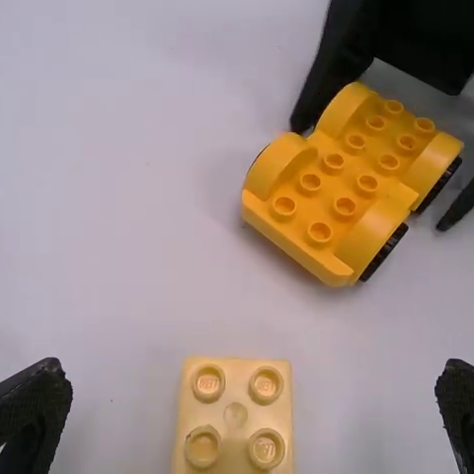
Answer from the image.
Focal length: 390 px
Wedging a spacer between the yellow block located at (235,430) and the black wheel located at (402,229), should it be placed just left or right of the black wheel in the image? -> left
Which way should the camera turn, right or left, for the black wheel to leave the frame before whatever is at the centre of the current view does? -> left
